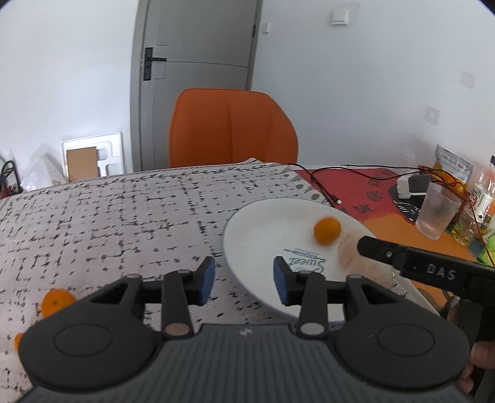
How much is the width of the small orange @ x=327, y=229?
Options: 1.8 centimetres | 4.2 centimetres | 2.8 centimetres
4.2 centimetres
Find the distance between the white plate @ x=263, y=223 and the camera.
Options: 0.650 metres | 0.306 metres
0.306 metres
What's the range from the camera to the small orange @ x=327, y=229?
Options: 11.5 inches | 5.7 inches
11.5 inches
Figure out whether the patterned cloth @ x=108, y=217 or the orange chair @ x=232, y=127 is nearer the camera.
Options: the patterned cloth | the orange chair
the patterned cloth
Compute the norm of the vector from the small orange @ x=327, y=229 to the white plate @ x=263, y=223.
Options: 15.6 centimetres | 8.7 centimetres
8.7 centimetres
